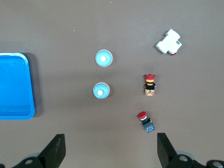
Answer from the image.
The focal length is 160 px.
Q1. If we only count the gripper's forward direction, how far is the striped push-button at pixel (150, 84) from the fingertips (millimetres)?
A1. Around 417 mm.

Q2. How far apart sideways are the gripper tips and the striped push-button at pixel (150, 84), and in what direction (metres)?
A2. Right: 0.121 m.

